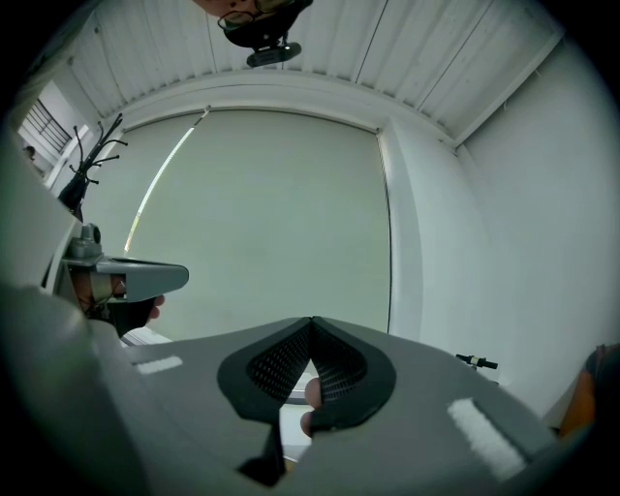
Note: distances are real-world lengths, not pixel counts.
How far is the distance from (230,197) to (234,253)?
343mm

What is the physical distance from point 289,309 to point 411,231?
75.7 cm

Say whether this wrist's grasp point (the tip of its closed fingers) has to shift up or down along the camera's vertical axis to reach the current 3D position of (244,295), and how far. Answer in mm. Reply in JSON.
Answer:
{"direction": "down", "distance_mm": 189}

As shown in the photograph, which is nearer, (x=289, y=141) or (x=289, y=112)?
(x=289, y=141)

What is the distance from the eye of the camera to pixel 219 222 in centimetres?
71.7

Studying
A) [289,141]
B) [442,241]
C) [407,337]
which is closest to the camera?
[407,337]

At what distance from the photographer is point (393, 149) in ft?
2.99

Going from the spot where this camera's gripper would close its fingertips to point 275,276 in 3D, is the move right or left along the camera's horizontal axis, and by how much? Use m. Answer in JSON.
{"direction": "left", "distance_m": 0.165}

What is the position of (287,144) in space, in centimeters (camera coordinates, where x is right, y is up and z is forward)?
(-17.4, 73.4, 93.5)

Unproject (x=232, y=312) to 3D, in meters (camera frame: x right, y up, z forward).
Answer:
(-0.371, -0.319, 0.608)

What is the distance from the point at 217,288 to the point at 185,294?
7.61 inches

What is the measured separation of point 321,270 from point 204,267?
597 millimetres

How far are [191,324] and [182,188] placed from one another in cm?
82.6

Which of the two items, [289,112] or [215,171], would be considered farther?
[289,112]

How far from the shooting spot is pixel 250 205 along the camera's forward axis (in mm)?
766

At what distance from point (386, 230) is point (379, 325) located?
565mm

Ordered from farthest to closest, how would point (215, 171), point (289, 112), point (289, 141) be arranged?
point (289, 112), point (289, 141), point (215, 171)

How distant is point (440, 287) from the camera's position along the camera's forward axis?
0.58 meters

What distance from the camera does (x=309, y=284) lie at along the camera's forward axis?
27.48 inches

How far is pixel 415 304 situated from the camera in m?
0.59

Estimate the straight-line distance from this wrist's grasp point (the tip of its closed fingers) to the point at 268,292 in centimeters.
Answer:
61.1

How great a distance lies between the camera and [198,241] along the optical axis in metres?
0.67

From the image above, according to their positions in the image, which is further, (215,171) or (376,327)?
(215,171)

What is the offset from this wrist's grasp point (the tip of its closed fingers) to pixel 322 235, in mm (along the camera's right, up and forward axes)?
(66, 104, 670)

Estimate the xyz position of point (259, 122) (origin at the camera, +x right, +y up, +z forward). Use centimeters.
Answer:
(-44.0, 104.2, 98.0)

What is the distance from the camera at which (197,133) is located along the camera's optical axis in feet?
2.89

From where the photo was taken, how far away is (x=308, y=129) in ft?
3.35
